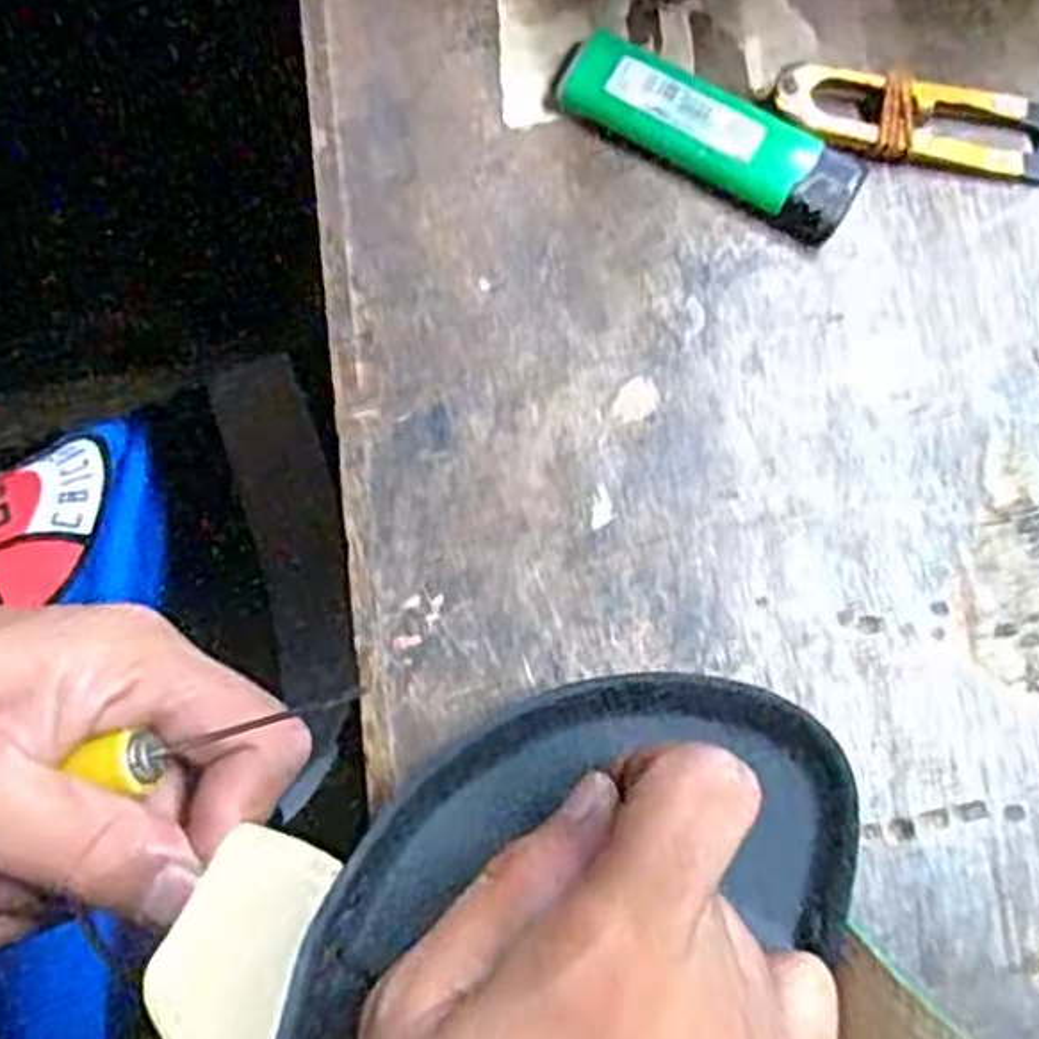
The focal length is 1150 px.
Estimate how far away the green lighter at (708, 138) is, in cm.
30.0
